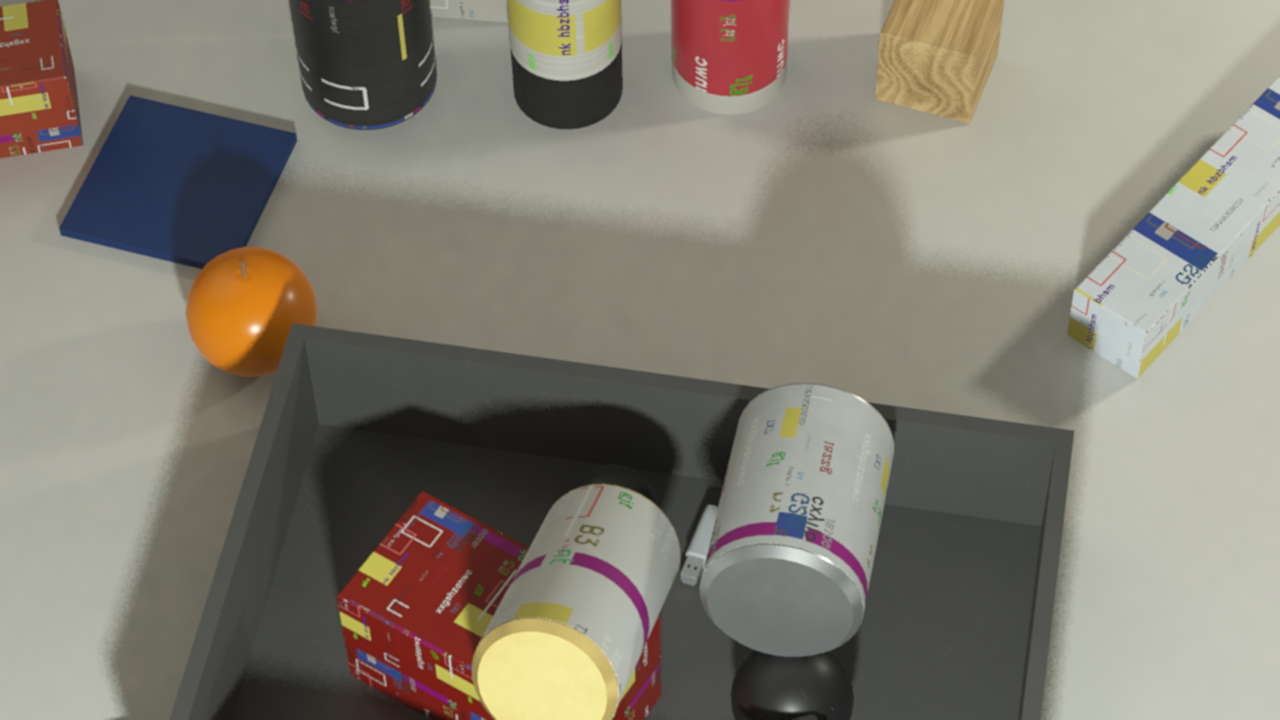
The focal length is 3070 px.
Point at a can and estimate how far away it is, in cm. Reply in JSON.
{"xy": [578, 608], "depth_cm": 132.6}
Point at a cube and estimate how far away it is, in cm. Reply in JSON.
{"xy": [938, 54], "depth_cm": 162.5}
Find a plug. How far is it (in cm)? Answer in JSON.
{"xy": [699, 546], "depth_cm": 148.5}
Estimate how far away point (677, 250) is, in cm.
161.2
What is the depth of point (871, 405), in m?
1.459
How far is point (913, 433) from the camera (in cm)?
146.0
